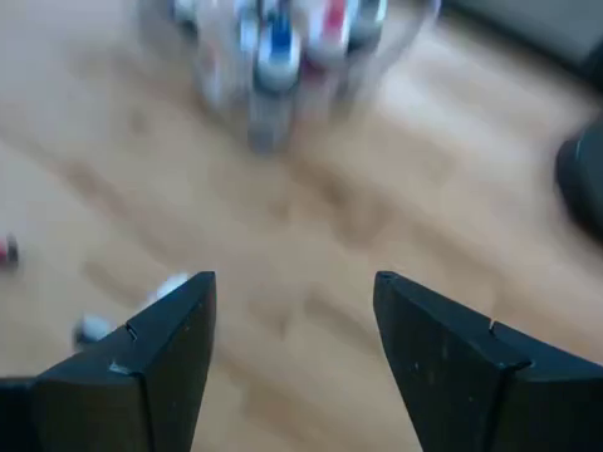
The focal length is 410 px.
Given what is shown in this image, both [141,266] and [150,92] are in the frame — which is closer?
[141,266]

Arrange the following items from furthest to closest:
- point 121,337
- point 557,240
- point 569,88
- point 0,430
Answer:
point 569,88
point 557,240
point 121,337
point 0,430

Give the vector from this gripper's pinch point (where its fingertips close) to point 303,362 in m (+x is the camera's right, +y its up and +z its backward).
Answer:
(0.000, -0.080, -0.187)

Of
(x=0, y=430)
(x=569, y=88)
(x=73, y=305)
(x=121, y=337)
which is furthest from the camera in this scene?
(x=569, y=88)

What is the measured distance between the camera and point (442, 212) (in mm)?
355

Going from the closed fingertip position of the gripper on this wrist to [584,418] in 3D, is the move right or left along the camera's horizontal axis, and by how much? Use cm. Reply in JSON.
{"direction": "right", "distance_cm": 3.1}

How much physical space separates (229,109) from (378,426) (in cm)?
27.6

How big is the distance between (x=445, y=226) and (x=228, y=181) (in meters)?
0.183

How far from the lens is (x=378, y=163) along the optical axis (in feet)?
1.181

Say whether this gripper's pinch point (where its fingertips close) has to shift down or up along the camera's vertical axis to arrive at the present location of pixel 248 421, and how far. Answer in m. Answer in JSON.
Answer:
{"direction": "down", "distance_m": 0.116}

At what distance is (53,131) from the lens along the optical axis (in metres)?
0.322

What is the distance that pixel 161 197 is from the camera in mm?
318

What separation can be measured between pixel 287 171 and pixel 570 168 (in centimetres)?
24.7

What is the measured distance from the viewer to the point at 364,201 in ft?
1.136

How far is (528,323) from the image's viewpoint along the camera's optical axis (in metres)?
0.335

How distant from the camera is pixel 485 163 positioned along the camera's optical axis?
37.7 centimetres

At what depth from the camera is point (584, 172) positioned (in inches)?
14.35

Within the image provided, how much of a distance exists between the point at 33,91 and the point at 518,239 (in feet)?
1.413

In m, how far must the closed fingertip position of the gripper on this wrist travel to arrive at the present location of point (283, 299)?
0.203

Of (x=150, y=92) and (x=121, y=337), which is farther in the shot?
(x=150, y=92)

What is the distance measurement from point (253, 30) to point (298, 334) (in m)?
0.213

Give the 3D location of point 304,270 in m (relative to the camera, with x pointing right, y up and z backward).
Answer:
(0.002, -0.034, -0.319)

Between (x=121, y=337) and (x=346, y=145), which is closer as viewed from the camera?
(x=121, y=337)

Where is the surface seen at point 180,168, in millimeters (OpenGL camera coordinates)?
(-100, 47, -329)

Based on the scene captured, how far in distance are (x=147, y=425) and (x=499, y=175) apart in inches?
14.97

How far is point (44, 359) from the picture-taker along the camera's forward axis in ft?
0.878

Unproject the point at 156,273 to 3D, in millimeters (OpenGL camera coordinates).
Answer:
(-109, -35, -299)
